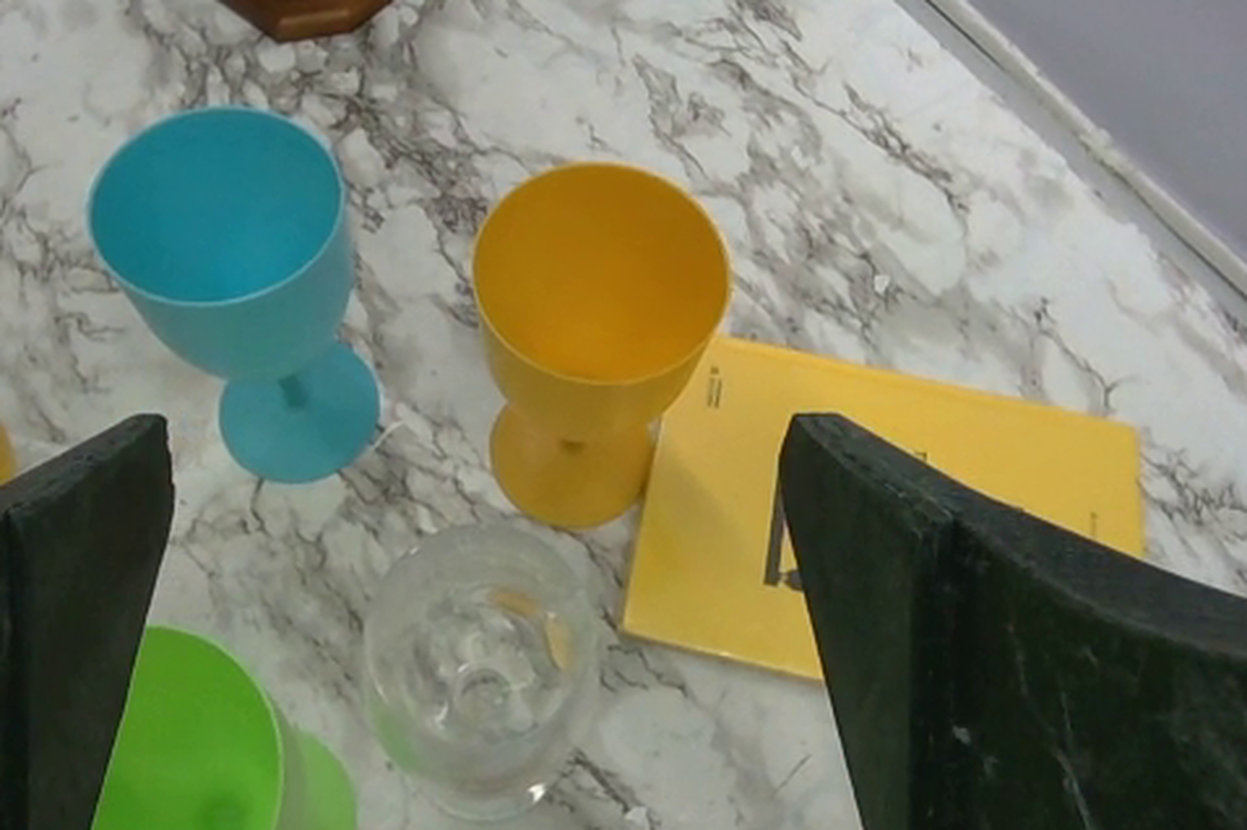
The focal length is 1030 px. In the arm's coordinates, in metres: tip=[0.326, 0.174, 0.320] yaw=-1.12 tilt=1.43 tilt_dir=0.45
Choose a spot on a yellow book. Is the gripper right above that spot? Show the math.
Yellow book: at (714, 586)
Spot straight below the gripper: (479, 749)
Error right in the picture ≈ 0.099 m
Error up in the picture ≈ 0.061 m
Picture right, in the arm's axes = (cos(yaw), sin(yaw)) = (cos(-1.12), sin(-1.12)) = (0.436, -0.900)
Picture up, in the arm's axes = (-sin(yaw), cos(yaw)) = (0.900, 0.436)
Move = error right · picture right + error up · picture up = 0.099 · (0.436, -0.900) + 0.061 · (0.900, 0.436) = (0.098, -0.063) m
Target = tip + move = (0.326, 0.174) + (0.098, -0.063) = (0.424, 0.111) m
Distance to move = √(0.098² + (-0.063)²) = 0.117 m
Lined up (within 0.02 m)? 0.117 ≥ 0.02, so no
